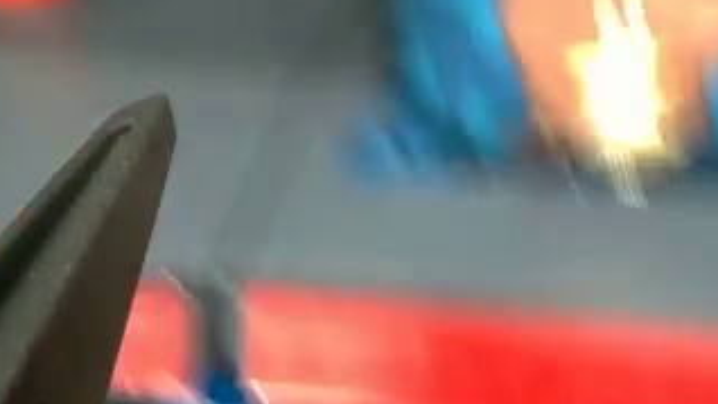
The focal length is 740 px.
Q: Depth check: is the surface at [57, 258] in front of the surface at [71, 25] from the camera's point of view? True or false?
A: true
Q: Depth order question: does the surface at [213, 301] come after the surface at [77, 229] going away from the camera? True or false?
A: true
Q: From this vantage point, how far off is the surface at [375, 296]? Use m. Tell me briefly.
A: Somewhere near 0.280 m.
